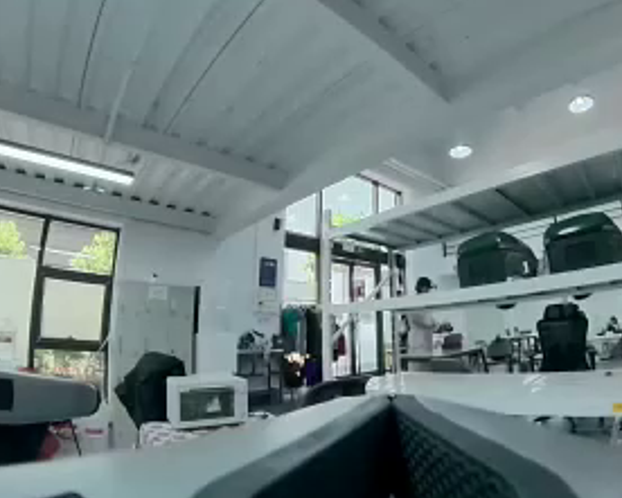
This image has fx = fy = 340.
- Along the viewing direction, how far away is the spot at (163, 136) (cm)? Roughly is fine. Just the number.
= 275
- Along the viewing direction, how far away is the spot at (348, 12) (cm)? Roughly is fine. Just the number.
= 138
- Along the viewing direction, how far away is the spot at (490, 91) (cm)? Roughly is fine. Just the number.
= 165
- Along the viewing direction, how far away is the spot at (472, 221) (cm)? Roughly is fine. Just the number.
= 160
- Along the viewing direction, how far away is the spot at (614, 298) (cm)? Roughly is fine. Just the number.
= 411
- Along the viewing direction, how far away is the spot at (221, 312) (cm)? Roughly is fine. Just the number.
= 457
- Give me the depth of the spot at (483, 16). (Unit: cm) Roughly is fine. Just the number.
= 137
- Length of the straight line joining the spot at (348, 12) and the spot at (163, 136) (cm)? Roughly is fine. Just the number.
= 194
